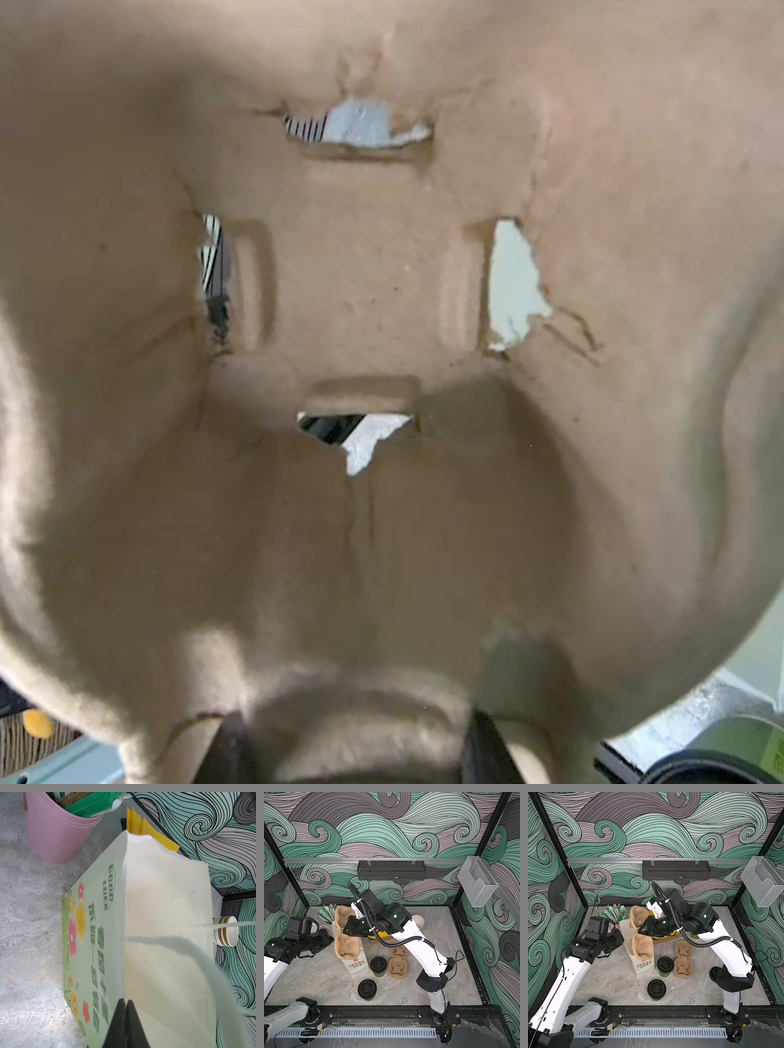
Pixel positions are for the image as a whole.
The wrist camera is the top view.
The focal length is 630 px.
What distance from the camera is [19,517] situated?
0.237 feet

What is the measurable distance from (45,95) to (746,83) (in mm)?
66

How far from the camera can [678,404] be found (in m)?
0.07

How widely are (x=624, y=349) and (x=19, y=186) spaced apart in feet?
0.23

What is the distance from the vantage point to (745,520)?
0.258 feet

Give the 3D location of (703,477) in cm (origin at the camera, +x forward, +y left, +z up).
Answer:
(7.7, -3.7, -0.9)

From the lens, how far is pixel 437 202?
3.61 inches

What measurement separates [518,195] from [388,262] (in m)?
0.02

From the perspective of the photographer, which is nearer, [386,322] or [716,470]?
[716,470]

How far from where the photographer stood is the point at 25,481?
71 mm

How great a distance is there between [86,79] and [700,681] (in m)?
0.10

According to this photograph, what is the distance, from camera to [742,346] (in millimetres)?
71

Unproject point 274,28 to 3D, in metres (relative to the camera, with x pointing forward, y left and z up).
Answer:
(0.059, 0.011, 0.032)

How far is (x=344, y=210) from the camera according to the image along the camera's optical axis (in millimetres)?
94

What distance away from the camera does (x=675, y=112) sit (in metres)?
0.07

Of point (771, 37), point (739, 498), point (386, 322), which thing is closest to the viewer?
point (771, 37)

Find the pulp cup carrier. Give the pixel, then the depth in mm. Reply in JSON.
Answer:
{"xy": [357, 273], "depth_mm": 98}
